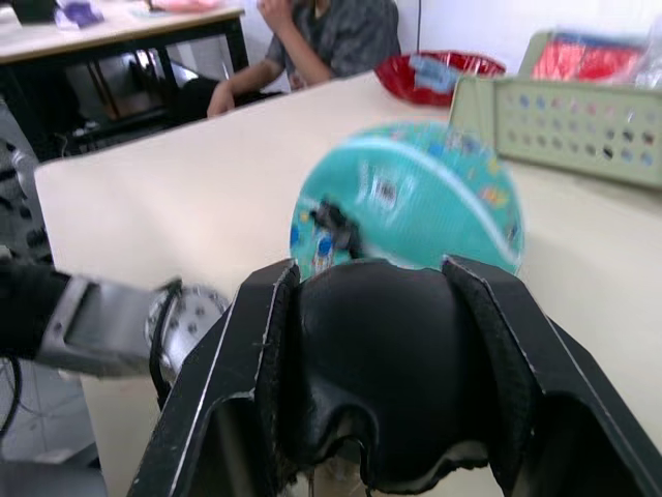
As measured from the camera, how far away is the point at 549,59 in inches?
25.06

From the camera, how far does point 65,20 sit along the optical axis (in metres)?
1.339

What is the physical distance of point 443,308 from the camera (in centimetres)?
7.3

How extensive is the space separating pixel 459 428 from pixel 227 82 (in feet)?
4.636

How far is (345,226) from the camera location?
257mm

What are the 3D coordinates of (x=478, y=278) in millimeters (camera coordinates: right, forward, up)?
(27, 75, -6)

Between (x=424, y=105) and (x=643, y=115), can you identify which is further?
(x=424, y=105)

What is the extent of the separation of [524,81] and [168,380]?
0.507 m

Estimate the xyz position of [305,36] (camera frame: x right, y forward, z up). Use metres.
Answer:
(-0.090, 1.288, 0.672)

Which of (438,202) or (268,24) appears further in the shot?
(268,24)

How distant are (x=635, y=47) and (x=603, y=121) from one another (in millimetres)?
190

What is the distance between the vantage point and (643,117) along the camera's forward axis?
0.436 metres

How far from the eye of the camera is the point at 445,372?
65 mm

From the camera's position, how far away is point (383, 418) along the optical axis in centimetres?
6.1

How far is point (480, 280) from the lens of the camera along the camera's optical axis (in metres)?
0.074

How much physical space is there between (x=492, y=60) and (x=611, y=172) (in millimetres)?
407

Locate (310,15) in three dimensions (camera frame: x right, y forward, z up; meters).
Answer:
(-0.071, 1.242, 0.716)

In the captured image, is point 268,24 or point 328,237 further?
point 268,24

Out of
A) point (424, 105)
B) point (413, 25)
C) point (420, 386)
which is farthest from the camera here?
point (413, 25)

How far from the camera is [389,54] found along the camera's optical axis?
1.157 metres

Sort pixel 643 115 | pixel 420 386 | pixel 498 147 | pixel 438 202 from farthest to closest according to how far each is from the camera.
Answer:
pixel 498 147 → pixel 643 115 → pixel 438 202 → pixel 420 386

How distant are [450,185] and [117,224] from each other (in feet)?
1.412

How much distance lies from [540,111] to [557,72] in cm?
18.3
